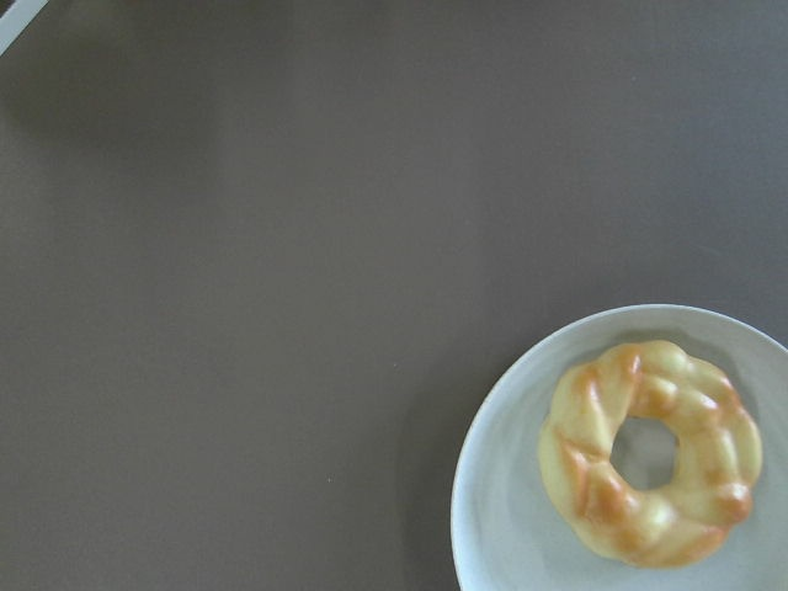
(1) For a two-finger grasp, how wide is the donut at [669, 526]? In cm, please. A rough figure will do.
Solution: 10 cm.
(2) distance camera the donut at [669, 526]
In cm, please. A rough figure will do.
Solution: 26 cm.
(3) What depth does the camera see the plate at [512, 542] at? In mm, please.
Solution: 279 mm.
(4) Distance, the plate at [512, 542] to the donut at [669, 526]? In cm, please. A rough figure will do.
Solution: 7 cm.
